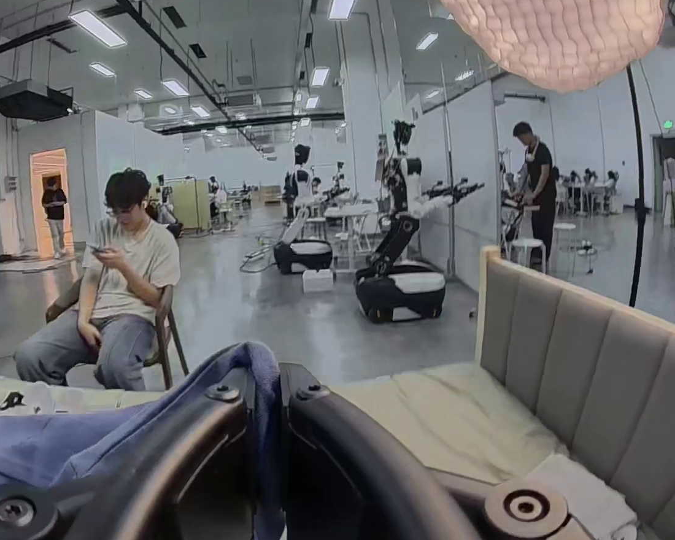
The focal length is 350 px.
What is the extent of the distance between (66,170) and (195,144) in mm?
2944

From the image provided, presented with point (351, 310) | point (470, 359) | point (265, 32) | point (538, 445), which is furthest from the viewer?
point (265, 32)

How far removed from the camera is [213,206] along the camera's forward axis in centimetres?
701.2

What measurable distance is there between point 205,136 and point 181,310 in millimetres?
5286

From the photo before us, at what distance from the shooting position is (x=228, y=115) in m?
7.10

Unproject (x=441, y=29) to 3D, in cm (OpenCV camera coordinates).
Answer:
(262.3, -527.5, 648.8)

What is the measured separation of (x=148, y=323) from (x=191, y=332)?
4.631 ft

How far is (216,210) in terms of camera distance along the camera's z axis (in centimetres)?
700.0

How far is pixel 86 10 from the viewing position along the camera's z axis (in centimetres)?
246.0

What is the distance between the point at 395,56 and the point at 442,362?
5466mm

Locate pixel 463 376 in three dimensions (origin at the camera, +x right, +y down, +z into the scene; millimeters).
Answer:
(410, 346, 1066)

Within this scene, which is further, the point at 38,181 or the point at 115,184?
the point at 38,181

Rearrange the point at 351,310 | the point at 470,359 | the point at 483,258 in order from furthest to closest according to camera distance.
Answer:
the point at 351,310 → the point at 470,359 → the point at 483,258

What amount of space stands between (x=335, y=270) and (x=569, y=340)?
130.69 inches

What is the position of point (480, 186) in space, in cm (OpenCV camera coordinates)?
(109.2, -58.7, 245.7)

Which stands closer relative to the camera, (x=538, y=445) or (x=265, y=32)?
(x=538, y=445)

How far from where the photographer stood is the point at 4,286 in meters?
3.60

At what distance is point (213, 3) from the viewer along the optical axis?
5184mm

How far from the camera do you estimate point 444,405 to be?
939 millimetres

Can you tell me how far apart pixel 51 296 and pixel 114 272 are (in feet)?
10.60

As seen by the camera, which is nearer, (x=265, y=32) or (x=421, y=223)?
(x=421, y=223)

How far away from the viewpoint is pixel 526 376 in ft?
2.85

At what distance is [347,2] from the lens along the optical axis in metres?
3.53
